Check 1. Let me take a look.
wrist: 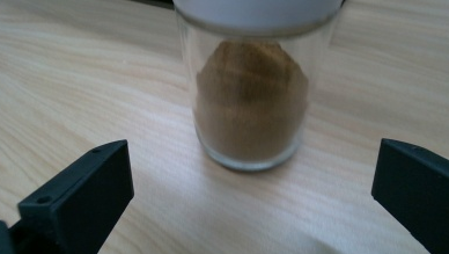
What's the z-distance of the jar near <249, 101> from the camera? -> Somewhere near 65 mm.
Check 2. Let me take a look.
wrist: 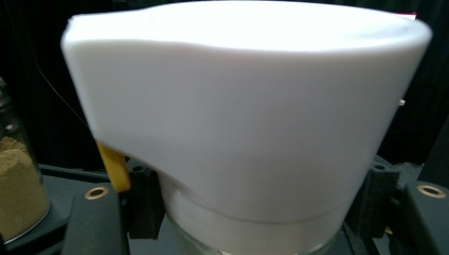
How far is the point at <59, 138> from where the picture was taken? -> About 1203 mm from the camera.
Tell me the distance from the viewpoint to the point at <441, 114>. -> It's about 1571 mm away.
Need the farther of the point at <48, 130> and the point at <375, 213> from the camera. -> It would be the point at <48, 130>.
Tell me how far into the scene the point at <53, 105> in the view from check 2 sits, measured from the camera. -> Approximately 1154 mm.
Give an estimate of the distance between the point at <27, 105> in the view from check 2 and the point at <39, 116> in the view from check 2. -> Best guess: 65 mm.
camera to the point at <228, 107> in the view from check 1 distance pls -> Roughly 66 mm.
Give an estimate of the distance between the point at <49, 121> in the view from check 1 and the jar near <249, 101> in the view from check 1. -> I'd say 88 mm.
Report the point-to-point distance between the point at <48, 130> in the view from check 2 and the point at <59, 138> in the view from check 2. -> Approximately 99 mm.
